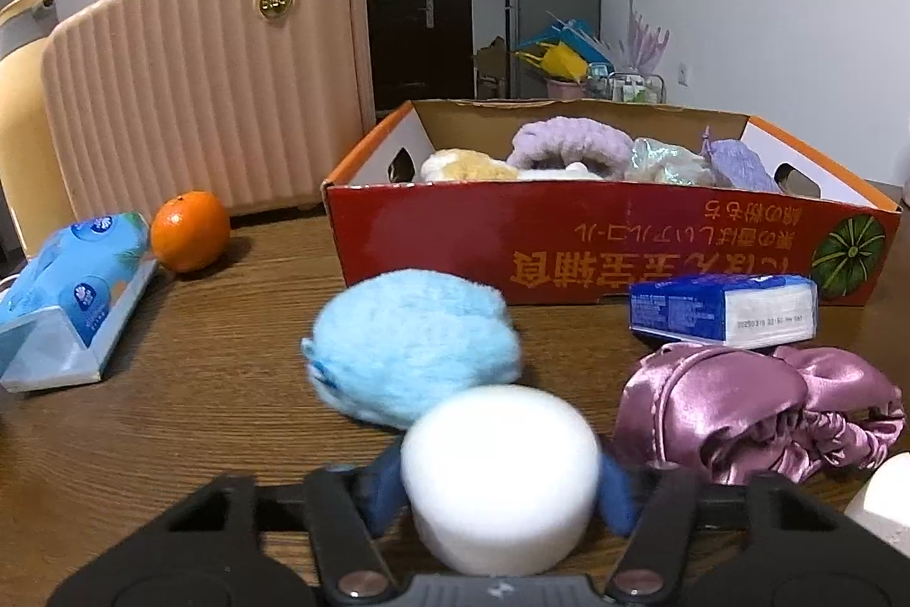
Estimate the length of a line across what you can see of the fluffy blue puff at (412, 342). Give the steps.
Actual span: about 8.2 cm
Edges: (313, 386), (505, 302)
Span in the image = sqrt((505 - 313)^2 + (386 - 302)^2) = 210 px
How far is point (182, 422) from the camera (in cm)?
17.8
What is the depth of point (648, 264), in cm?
22.5
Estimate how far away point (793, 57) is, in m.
0.865
